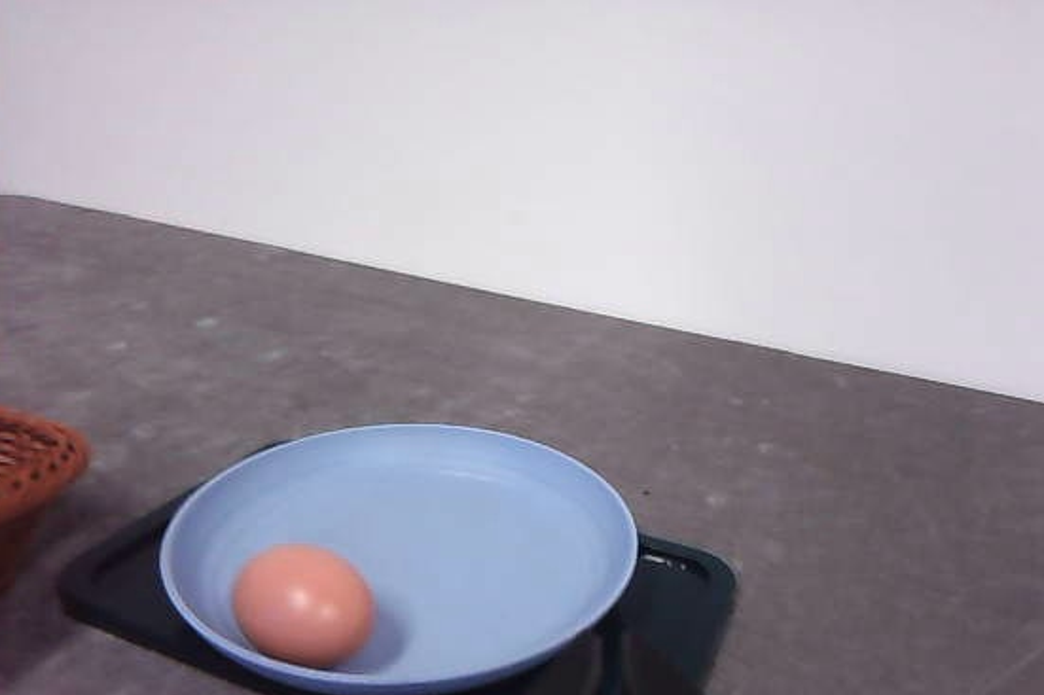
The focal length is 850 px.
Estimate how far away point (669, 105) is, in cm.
68.5
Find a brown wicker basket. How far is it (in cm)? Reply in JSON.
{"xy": [36, 457], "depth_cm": 35.5}
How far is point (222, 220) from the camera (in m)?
0.847
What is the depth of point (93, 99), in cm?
83.4
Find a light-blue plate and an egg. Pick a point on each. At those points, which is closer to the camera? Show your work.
Light-blue plate: pixel (491, 546), depth ≈ 40.8 cm
Egg: pixel (302, 603), depth ≈ 31.0 cm
Comparison: 31.0 < 40.8
Closer to the camera: egg
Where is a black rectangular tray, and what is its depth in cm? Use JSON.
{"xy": [677, 603], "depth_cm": 39.8}
